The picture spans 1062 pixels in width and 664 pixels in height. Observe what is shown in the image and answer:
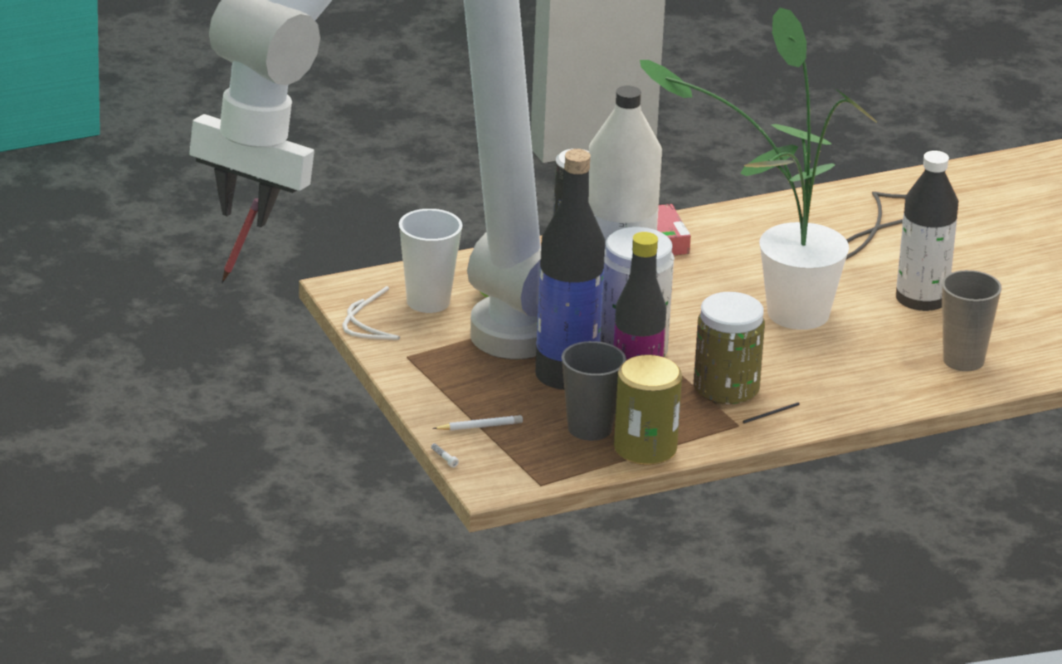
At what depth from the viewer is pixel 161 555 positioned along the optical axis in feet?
19.880

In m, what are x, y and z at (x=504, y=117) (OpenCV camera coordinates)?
(-0.030, -0.250, 4.808)

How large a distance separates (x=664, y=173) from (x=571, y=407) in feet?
7.542

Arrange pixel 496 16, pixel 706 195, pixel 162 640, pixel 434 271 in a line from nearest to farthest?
pixel 496 16 → pixel 434 271 → pixel 162 640 → pixel 706 195

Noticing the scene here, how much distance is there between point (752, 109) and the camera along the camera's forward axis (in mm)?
7307

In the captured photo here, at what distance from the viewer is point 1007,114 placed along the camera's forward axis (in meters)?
7.327

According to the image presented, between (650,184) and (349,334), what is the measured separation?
41.3 centimetres

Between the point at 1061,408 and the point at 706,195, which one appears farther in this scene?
the point at 706,195

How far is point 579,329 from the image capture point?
192.84 inches

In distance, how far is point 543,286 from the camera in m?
4.887

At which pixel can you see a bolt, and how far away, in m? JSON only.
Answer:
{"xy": [445, 456], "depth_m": 4.795}

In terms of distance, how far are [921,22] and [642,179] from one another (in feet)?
9.047

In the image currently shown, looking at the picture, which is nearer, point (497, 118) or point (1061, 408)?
point (497, 118)

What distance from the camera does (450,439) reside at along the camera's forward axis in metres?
4.843

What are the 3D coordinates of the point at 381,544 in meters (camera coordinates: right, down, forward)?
(-0.222, 0.314, 6.107)

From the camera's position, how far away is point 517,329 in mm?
4988

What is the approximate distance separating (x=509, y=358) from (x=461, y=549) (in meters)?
1.150

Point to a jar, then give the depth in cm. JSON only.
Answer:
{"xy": [729, 348], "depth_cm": 487.9}

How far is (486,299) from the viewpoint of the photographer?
504.5 cm
